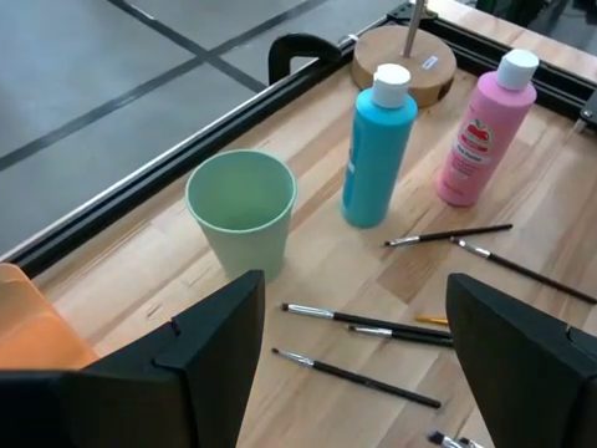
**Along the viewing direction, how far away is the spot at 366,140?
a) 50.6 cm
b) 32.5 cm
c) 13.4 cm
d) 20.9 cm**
b

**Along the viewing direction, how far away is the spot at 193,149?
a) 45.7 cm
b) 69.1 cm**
a

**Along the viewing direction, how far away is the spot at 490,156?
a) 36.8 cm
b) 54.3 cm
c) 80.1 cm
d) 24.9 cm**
a

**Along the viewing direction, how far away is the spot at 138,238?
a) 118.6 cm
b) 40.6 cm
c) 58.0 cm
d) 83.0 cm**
b

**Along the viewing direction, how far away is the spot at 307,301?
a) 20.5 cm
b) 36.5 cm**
b

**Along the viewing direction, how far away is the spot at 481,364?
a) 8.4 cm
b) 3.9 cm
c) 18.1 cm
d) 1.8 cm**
a

